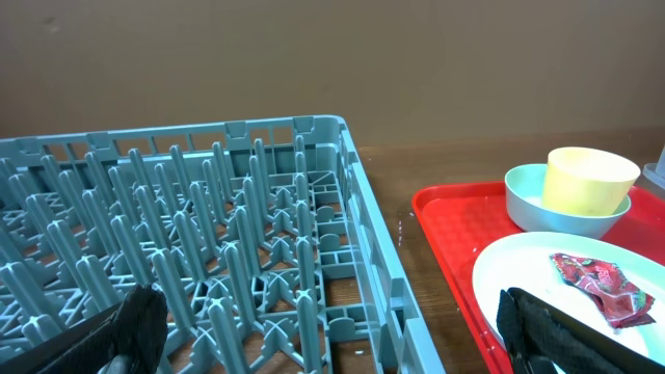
[request] The yellow cup at (592, 176): still ahead of the fingertips after they advance 10cm in the direction they face? Answer yes or no.
[reply] Yes.
[request] How far to the side of the end effector does the red tray at (460, 209) lie in centimetres?
[reply] Right by 16.3cm.
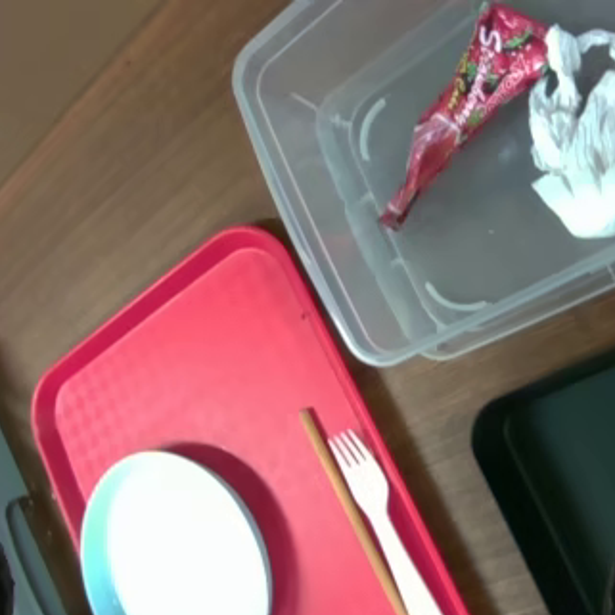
[request] The fork at (355, 458): still ahead of the fingertips after they advance 11cm in the direction they face? Answer yes or no.
[reply] Yes.
[request] How far to the side of the end effector does the plate at (175, 573) lie in centimetres?
[reply] Left by 10.7cm.
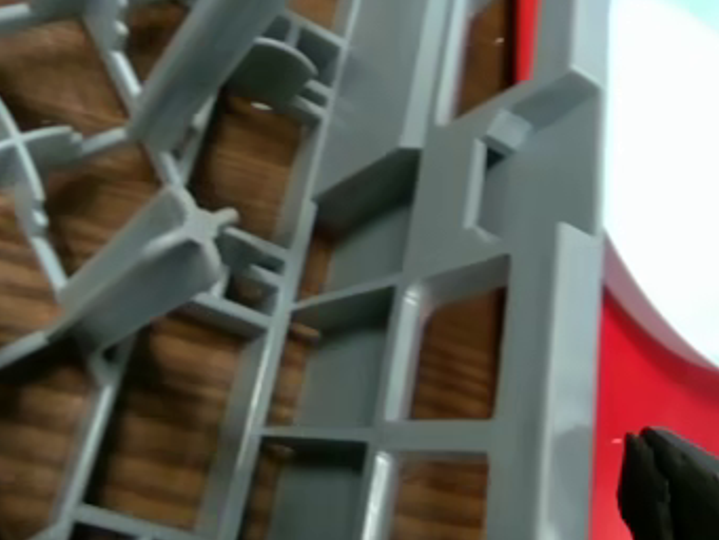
[request] The red tray at (656, 393): still ahead of the fingertips after they advance 10cm in the direction they face? Answer yes or no.
[reply] Yes.
[request] How far to the side of the end effector does the red tray at (656, 393) lie in centimetres?
[reply] Right by 13.9cm.
